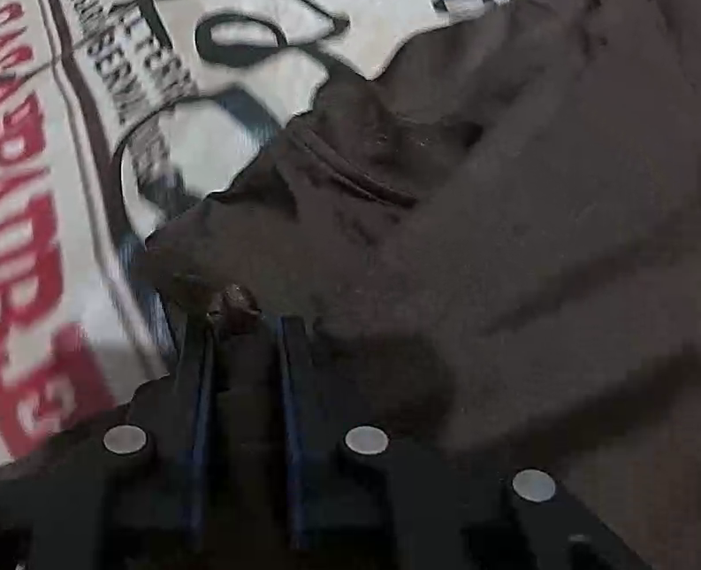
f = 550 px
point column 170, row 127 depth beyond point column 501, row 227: 2.6 cm
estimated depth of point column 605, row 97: 14.6 cm
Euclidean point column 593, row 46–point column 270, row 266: 12.6 cm
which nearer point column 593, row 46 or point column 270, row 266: point column 270, row 266
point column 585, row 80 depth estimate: 14.7 cm
